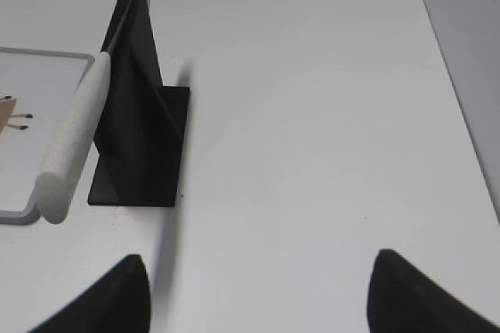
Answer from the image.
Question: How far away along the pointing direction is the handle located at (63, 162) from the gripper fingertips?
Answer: around 0.135 m

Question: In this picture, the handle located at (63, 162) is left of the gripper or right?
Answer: left

